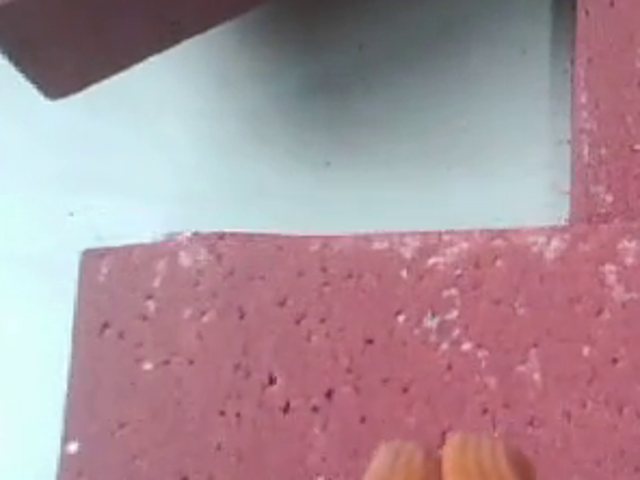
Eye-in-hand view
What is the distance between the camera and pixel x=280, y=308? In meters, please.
0.228m.

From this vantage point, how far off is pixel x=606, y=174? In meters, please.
0.274m.

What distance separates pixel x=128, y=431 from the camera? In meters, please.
0.226m.

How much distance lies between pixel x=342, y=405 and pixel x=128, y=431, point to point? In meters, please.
0.044m.

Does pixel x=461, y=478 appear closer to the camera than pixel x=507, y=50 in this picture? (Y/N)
Y.

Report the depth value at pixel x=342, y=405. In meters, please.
0.219m.

